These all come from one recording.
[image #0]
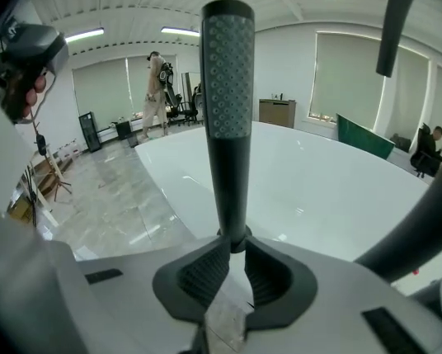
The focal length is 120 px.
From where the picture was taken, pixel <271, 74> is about two hundred sixty-four centimetres away.
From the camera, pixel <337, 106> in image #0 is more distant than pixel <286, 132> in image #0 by one hundred nineteen centimetres.
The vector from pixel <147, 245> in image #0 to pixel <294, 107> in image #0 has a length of three hundred sixty-nine centimetres.
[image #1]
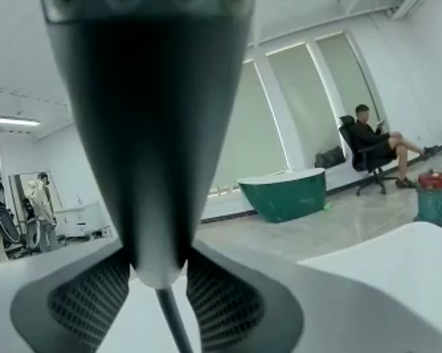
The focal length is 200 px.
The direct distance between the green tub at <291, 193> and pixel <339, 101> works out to one hundred eighty-nine centimetres.
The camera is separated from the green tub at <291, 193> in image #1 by two hundred eighty-eight centimetres.
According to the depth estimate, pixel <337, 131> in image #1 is three hundred forty-two centimetres from the camera.
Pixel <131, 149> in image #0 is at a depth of two hundred forty centimetres.
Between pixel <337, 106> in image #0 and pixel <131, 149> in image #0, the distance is four hundred seventy-three centimetres.
